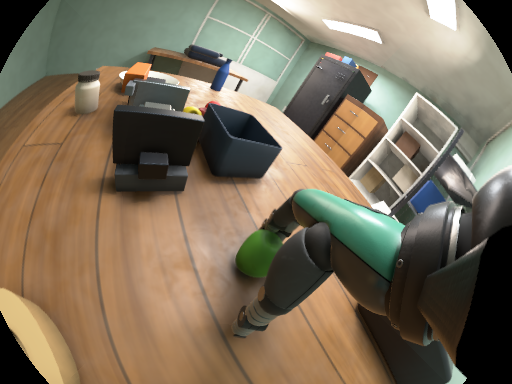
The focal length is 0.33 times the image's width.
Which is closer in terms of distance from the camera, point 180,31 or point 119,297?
point 119,297

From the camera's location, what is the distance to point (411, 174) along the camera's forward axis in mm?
1579

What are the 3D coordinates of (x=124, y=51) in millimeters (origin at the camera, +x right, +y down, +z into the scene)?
(-2791, -2982, 1917)

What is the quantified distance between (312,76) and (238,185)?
321.6 cm

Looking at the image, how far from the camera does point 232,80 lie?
12.345ft

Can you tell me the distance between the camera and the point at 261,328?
11.7 centimetres

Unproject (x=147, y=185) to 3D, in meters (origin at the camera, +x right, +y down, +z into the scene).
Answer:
(-0.155, -0.009, 0.209)

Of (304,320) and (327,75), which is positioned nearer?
(304,320)

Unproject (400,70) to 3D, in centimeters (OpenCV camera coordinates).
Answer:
(264.9, -222.7, 171.6)

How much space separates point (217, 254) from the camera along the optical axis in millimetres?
211

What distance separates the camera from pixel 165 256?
6.80 inches

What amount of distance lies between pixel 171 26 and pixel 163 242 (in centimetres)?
433.1

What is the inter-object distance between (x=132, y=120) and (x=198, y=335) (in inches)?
9.83

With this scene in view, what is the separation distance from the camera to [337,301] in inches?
9.41

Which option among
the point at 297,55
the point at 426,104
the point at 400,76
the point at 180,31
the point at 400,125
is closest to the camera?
the point at 426,104

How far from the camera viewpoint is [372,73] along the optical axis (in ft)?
7.862

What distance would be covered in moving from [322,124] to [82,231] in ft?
9.810

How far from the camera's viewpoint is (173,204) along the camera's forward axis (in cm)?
22.9

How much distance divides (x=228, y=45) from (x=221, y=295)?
181.18 inches

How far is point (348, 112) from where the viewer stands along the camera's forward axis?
2075 mm

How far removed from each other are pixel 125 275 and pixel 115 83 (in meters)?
0.688

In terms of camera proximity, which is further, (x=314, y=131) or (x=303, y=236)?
(x=314, y=131)

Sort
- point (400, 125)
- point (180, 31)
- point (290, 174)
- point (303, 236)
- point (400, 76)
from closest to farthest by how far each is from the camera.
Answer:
point (303, 236) < point (290, 174) < point (400, 125) < point (400, 76) < point (180, 31)
